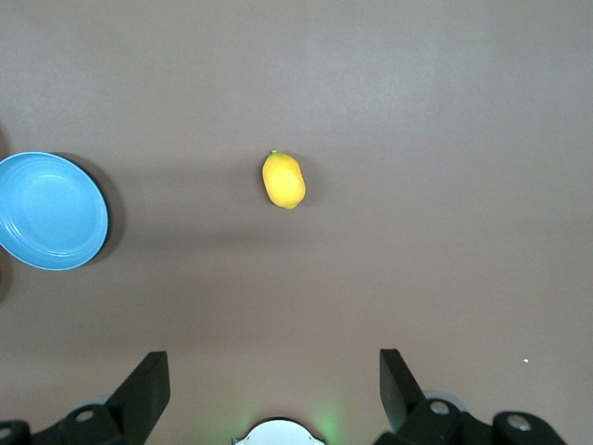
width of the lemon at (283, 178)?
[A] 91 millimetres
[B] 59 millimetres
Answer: B
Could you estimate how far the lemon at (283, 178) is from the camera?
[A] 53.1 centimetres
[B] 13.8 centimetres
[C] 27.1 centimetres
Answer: A
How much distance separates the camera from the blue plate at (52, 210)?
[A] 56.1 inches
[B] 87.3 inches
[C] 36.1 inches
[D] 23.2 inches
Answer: D
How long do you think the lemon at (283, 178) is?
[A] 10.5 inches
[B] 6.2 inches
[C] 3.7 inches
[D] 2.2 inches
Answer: C
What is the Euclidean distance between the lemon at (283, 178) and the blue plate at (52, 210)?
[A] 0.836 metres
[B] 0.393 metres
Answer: B
